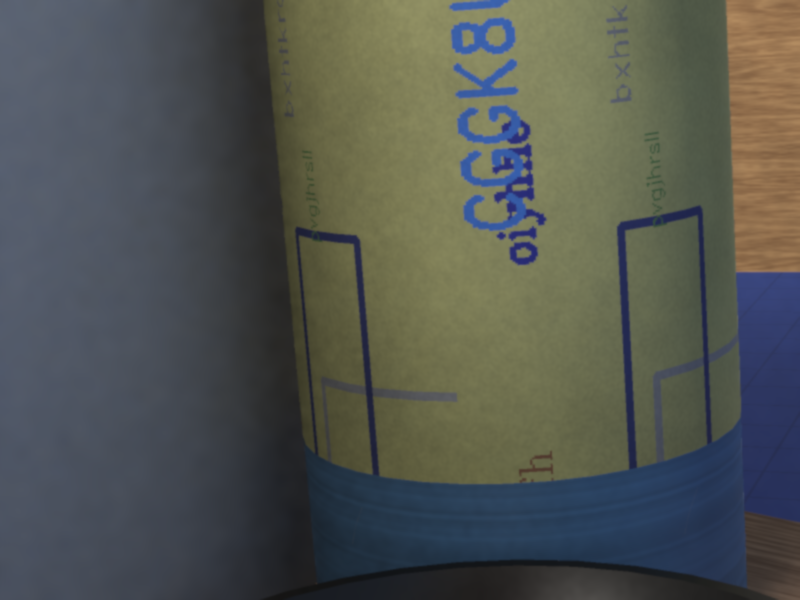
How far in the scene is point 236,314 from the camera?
1.076 feet

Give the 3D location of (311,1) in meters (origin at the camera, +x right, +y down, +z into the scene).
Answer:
(-0.016, -0.052, 0.293)

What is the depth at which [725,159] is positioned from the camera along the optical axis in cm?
30.9

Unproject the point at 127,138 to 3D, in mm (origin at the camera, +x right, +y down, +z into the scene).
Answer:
(-47, -28, 288)

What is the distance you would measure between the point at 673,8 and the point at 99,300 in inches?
4.35

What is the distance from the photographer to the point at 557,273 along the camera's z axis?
0.29m

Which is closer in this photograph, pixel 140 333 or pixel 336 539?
pixel 140 333

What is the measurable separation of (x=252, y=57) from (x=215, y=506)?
3.54 inches

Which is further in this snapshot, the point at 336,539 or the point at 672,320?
the point at 336,539

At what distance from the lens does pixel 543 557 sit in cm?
29.7

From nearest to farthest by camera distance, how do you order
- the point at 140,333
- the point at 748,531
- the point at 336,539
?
the point at 140,333 → the point at 336,539 → the point at 748,531

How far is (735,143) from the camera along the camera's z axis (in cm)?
146.8

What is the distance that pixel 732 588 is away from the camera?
273 millimetres

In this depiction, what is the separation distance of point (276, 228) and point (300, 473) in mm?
53

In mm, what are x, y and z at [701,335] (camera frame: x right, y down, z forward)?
(55, 6, 304)

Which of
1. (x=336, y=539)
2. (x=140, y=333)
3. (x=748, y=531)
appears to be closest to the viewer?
(x=140, y=333)

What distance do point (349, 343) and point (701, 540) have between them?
0.07m

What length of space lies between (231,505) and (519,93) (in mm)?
102

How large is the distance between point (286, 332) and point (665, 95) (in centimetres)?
10.2

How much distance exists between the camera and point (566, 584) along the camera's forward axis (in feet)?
0.94

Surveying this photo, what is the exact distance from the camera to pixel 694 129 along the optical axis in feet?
0.97

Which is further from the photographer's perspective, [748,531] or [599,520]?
[748,531]

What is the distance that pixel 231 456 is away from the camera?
32.6 centimetres
